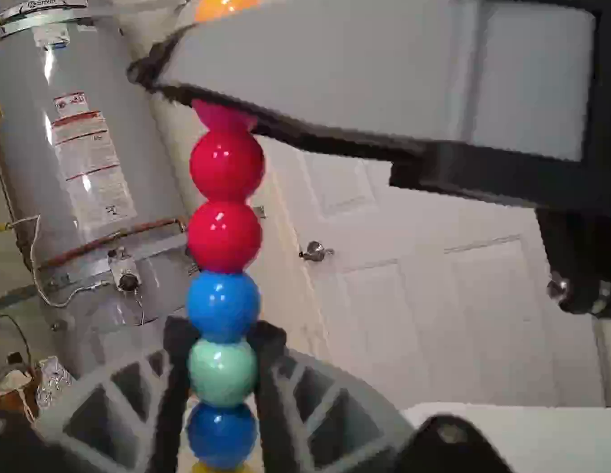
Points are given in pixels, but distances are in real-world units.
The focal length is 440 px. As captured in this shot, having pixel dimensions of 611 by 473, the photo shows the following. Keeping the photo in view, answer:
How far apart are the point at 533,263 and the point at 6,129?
5.379 feet

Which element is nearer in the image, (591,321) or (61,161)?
(591,321)

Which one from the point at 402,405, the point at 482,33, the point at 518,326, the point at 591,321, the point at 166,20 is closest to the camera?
the point at 482,33

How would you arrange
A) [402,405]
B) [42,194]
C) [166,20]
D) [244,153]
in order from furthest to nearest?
1. [166,20]
2. [402,405]
3. [42,194]
4. [244,153]

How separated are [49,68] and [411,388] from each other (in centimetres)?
158.9

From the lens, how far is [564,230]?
9.2 cm

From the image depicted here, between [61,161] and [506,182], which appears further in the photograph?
[61,161]

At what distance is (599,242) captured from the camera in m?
0.09

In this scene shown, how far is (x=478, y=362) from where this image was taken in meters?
1.29

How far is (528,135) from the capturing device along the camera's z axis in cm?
6.9

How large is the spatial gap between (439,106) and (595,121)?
2.6 cm

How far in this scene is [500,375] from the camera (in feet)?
4.11

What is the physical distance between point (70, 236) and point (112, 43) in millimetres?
739

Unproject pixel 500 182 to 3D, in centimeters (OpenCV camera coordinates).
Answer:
(3.0, -0.8, 6.9)

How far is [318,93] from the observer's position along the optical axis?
68mm

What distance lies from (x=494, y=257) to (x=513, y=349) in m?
0.26

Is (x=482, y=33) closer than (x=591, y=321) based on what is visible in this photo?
Yes

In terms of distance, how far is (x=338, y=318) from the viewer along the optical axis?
1534 mm

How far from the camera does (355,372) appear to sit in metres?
1.55

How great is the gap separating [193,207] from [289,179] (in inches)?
18.60

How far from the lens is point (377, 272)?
1.41 m

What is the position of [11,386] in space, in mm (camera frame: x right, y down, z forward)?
(-853, 455, 1130)

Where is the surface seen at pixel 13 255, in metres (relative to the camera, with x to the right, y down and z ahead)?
(-1.166, 0.082, 1.574)
